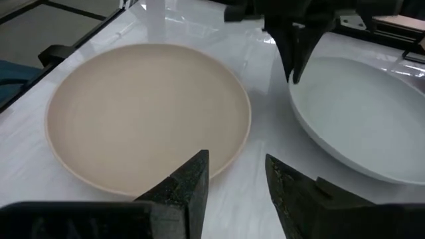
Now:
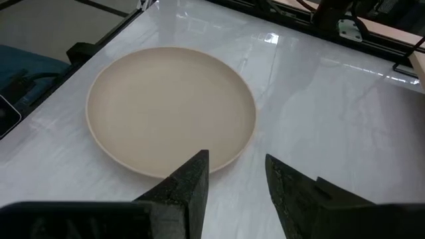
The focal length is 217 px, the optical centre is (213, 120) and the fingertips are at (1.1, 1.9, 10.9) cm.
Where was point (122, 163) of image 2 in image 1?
[89, 182]
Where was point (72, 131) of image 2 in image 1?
[35, 143]
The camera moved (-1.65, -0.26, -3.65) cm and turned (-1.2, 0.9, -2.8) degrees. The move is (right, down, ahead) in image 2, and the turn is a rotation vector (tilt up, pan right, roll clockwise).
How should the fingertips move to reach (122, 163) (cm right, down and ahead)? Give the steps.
Same point in image 1: (89, 182)
Lens distortion: small
With the camera's turn undone = (89, 182) rotated by (1.2, -0.9, 2.8) degrees = (82, 171)
Parallax in x = 82 − 122 = -40 px
Pixels from centre = 82 − 213 = -131 px
Depth = (focal length × move right − pixels from centre × move ahead) / parallax = (217 × (-1.65) − (-131) × (-3.65)) / (-40) = (-358.05 − 478.15) / (-40) = -836.2 / (-40) = 20.9 cm
Right of the camera = (x − centre x) × depth / focal length = (122 − 213) × 20.9 / 217 = -8.8 cm
Down from the camera = (y − centre y) × depth / focal length = (163 − 120) × 20.9 / 217 = 4.1 cm
Offset = (right, down, depth) − fingertips = (-8.8, 4.1, 20.9) − (1.1, 1.9, 10.9) = (-9.9, 2.2, 10.0) cm
Between the fingers? no
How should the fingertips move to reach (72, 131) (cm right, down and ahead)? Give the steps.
Same point in image 1: (35, 143)
Lens distortion: small
With the camera's turn undone = (35, 143) rotated by (1.2, -0.9, 2.8) degrees = (29, 130)
Parallax in x = 29 − 72 = -43 px
Pixels from centre = 29 − 213 = -184 px
Depth = (focal length × move right − pixels from centre × move ahead) / parallax = (217 × (-1.65) − (-184) × (-3.65)) / (-43) = (-358.05 − 671.6) / (-43) = -1029.65 / (-43) = 23.9 cm
Right of the camera ≈ -15.7 cm
Down from the camera ≈ 1.2 cm
Offset = (right, down, depth) − fingertips = (-15.7, 1.2, 23.9) − (1.1, 1.9, 10.9) = (-16.8, -0.7, 13.0) cm
Between the fingers? no
